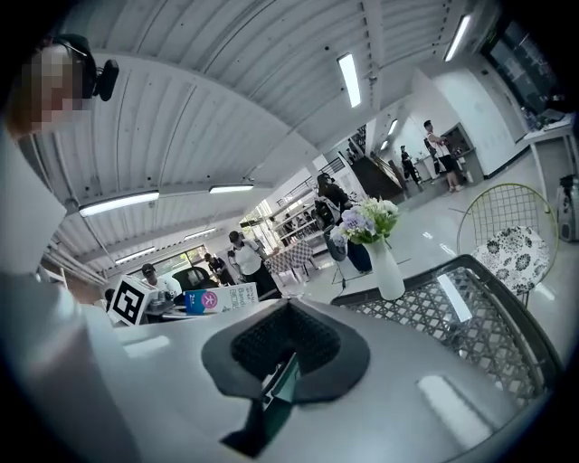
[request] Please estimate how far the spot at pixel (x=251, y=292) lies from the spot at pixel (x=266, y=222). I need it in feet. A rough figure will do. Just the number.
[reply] 15
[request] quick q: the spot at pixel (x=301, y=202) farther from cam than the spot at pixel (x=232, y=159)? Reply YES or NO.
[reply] YES
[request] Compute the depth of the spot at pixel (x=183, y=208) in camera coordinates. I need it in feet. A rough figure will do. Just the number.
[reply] 9
